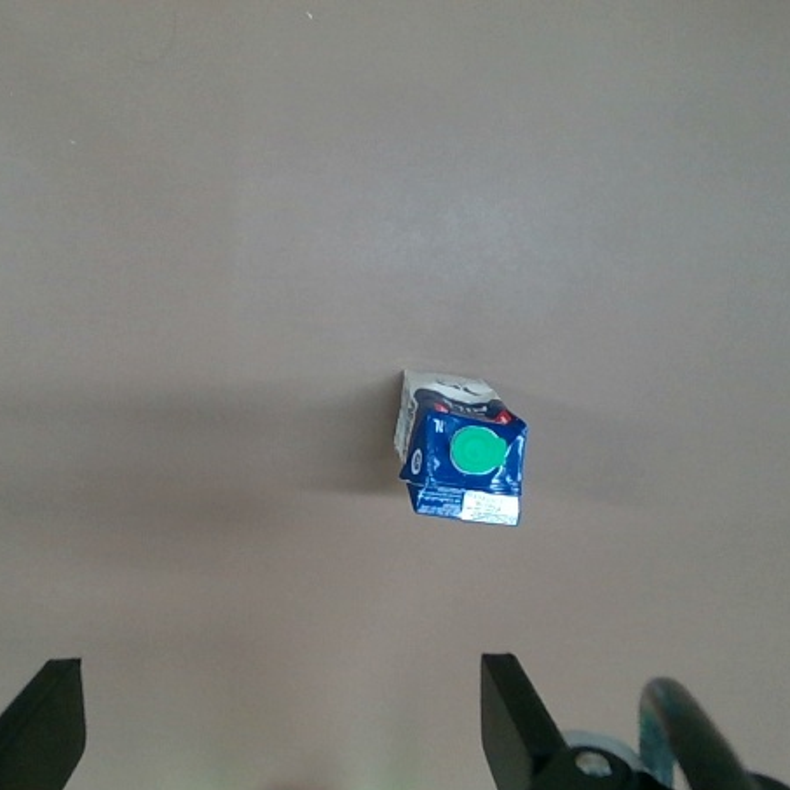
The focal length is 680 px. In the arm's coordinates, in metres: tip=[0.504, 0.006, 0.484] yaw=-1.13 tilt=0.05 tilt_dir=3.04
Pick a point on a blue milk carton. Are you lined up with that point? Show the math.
Blue milk carton: at (459, 440)
Where the gripper would land: (323, 403)
Gap right in the image ~ 0.094 m
Gap up in the image ~ 0.000 m
Image right, in the arm's axes = (cos(yaw), sin(yaw)) = (cos(-1.13), sin(-1.13)) = (0.427, -0.904)
Image up, in the arm's axes = (-sin(yaw), cos(yaw)) = (0.904, 0.427)
Move = gap right * image right + gap up * image up = 0.094 * (0.427, -0.904) + 0.000 * (0.904, 0.427) = (0.040, -0.085) m
Goal = tip + move = (0.504, 0.006) + (0.040, -0.085) = (0.544, -0.079) m
Length of the move = sqrt(0.040**2 + (-0.085)**2) = 0.094 m
Lined up (within 0.02 m)? 0.094 >= 0.02, so no
